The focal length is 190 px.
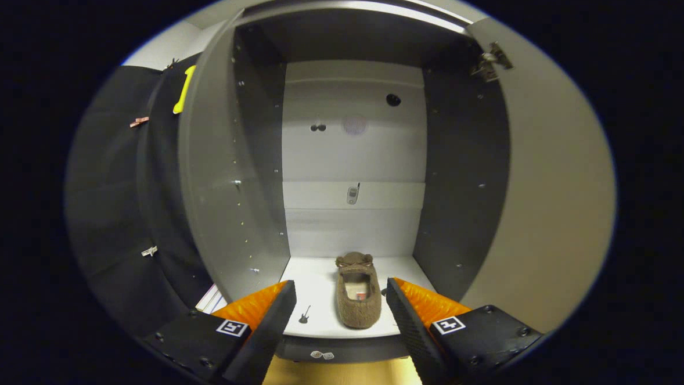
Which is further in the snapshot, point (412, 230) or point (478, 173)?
point (412, 230)

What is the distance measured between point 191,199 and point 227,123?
0.114m

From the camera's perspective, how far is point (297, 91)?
37.3 centimetres

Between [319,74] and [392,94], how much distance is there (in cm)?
18.2

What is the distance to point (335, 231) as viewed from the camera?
448 mm

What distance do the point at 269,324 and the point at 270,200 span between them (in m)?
0.294

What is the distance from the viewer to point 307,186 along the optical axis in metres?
0.419

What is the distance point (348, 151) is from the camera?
40.6 cm

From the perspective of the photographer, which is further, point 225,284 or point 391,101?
point 391,101

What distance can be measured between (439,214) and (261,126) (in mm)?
384

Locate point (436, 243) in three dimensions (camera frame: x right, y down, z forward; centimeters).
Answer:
(19.7, 11.9, 34.6)

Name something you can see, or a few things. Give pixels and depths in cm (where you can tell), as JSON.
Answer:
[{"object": "hinge", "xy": [490, 58]}, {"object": "grey side panel", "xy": [213, 178], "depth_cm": 16.7}, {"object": "white bottom shelf", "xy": [315, 288], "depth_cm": 33.6}, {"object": "shoe cabinet", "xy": [460, 178], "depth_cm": 27.8}, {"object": "brown fuzzy slipper", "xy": [358, 294], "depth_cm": 30.8}, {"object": "black cloth wall", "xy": [117, 190]}]

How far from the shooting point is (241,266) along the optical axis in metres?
0.210

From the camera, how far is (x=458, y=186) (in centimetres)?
28.4

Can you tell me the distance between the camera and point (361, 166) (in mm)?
413

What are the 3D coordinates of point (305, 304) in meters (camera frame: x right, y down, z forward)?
(-0.069, 0.235, 0.288)

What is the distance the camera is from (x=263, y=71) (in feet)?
0.819

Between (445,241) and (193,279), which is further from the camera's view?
(193,279)
